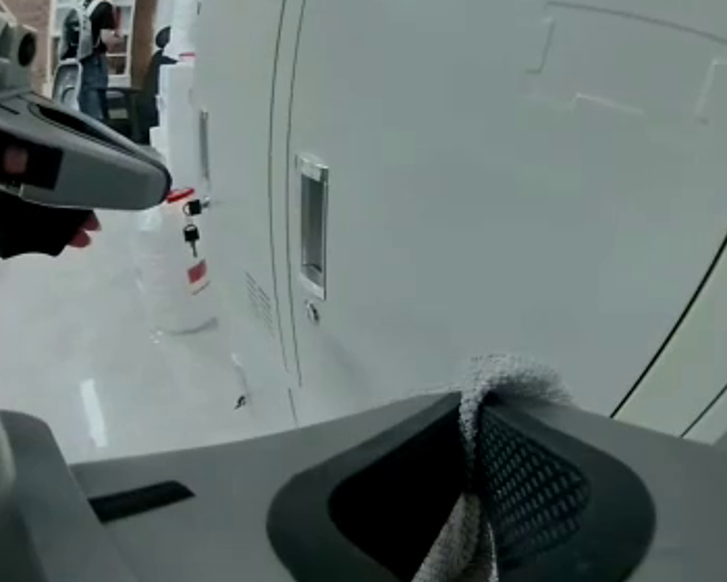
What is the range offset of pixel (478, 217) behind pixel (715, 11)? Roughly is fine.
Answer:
approx. 96 mm
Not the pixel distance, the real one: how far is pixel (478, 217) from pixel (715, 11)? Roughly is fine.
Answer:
approx. 117 mm
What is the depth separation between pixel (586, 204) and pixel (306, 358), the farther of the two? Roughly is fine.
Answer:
approx. 254 mm
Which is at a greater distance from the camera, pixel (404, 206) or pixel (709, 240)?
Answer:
pixel (404, 206)
